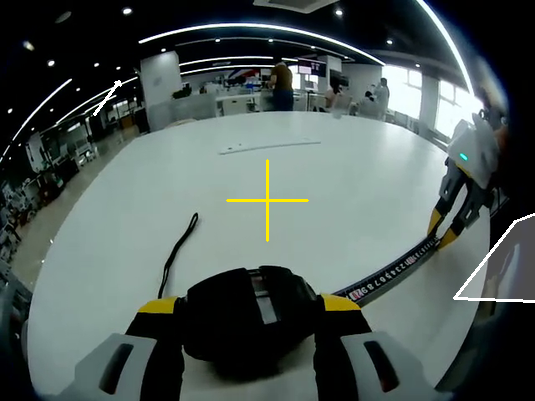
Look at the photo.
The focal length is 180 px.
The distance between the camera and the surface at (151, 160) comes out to 17 inches.
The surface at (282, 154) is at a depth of 16 inches.
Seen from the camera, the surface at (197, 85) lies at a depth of 179 inches.
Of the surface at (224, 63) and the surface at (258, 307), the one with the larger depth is the surface at (224, 63).
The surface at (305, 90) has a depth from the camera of 118 inches.
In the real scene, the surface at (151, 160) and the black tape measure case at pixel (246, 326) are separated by 21 inches, point to point.
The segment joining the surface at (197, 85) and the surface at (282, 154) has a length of 242 inches.
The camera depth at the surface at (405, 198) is 10 inches.
